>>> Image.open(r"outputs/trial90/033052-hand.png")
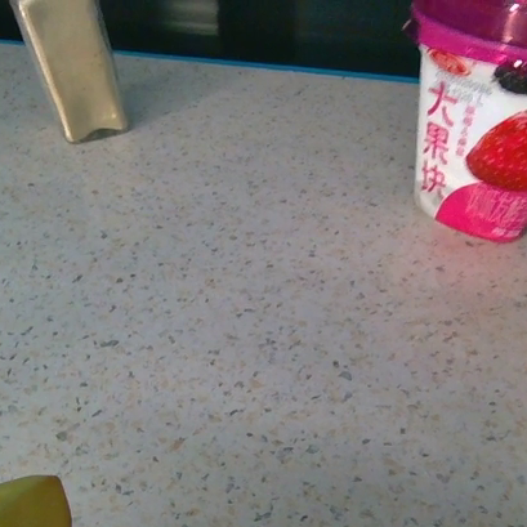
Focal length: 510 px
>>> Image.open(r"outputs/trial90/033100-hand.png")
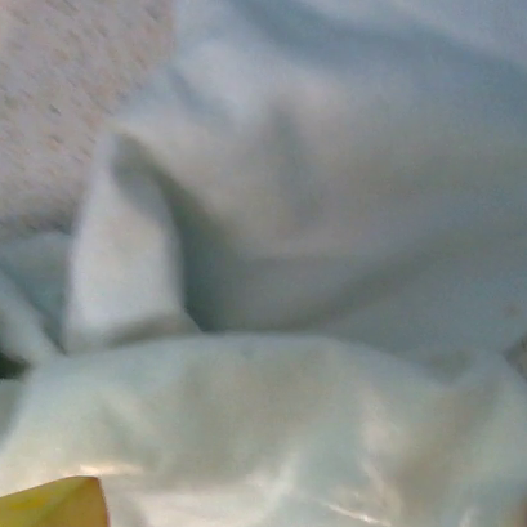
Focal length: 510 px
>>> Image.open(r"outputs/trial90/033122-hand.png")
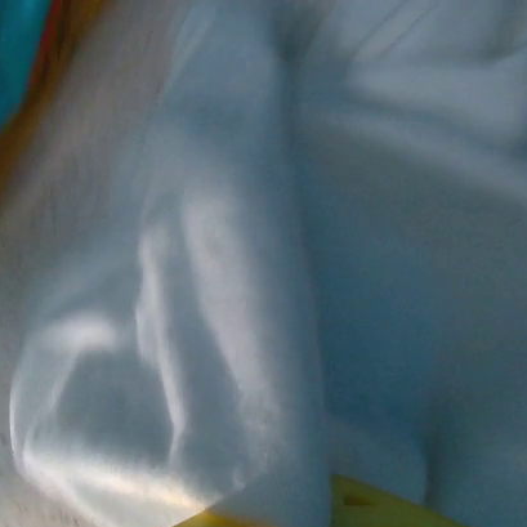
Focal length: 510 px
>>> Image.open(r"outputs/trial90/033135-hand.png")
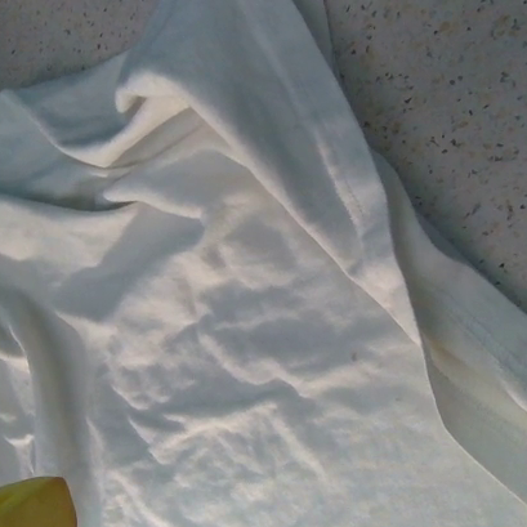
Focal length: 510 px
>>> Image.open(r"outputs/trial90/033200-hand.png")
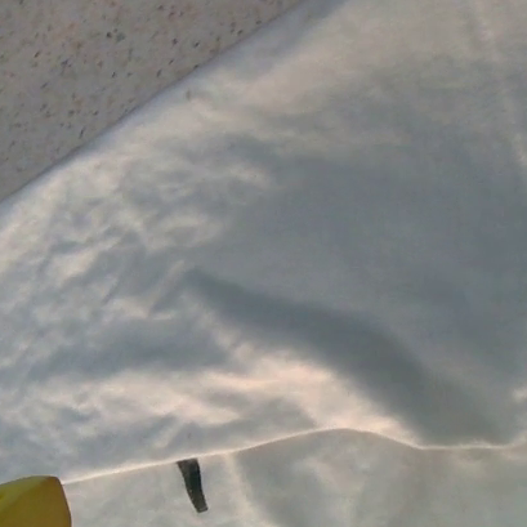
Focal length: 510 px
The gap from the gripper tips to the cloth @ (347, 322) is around 9.9cm.
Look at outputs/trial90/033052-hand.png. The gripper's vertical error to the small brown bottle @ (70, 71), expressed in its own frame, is 7.0cm up.
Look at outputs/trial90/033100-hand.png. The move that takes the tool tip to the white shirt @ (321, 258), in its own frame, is 0.2cm to the right, 2.0cm up and 7.5cm forward.
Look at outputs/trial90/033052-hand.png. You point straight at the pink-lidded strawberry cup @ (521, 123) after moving 8.4cm to the right and 5.2cm up.
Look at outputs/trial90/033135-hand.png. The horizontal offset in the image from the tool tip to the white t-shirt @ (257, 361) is 2.9cm to the left.
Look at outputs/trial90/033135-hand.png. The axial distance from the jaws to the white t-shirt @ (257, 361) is 15.2cm.
